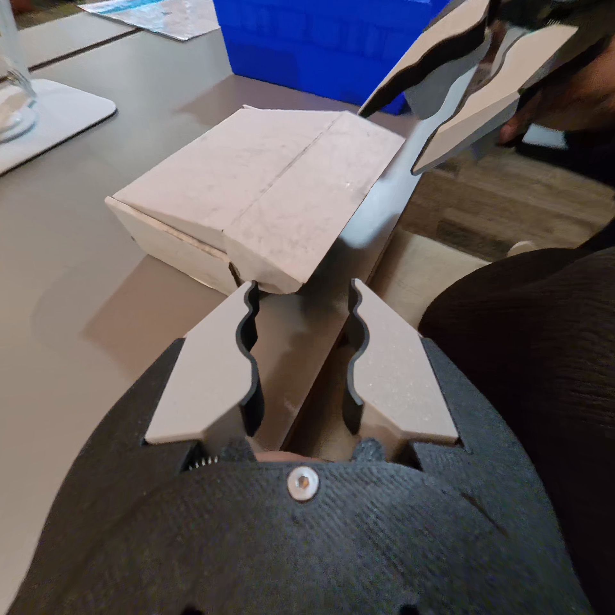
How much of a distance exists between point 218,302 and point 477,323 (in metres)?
0.18

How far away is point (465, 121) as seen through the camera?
0.16 metres

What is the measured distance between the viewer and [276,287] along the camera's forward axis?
0.481 ft

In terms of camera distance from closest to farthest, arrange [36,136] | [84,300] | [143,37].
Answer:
[84,300], [36,136], [143,37]

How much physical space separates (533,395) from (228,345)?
154mm

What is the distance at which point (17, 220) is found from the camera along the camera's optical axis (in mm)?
234

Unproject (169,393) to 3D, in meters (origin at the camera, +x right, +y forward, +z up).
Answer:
(-0.038, 0.072, -0.024)

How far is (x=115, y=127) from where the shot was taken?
31.6 cm

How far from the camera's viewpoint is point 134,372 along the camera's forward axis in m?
0.17

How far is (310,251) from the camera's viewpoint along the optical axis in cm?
13.7

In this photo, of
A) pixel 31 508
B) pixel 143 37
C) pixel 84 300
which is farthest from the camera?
pixel 143 37

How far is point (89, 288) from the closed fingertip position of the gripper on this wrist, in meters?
0.18

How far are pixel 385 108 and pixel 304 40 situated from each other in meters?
0.13

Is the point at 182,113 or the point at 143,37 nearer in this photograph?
the point at 182,113

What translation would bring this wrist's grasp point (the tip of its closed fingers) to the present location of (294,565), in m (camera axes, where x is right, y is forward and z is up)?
(-0.002, -0.112, -0.055)

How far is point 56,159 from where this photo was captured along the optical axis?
11.03 inches

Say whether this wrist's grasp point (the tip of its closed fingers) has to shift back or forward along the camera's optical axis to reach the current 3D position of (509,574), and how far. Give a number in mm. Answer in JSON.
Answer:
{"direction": "back", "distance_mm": 113}

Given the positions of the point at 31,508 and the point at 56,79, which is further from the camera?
the point at 56,79

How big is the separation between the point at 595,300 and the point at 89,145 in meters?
0.47

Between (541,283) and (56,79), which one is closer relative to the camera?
(541,283)

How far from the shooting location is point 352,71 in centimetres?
32.7

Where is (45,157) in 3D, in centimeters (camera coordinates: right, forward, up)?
(-28.6, 28.2, 16.4)

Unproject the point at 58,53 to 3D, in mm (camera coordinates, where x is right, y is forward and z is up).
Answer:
(-406, 421, 414)

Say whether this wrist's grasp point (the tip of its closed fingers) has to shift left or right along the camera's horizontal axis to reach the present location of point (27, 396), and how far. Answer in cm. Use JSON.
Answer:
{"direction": "left", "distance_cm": 17.3}

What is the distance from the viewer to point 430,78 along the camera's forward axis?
204mm

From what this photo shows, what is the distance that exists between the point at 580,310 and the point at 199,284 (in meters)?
0.24

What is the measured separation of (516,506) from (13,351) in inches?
10.55
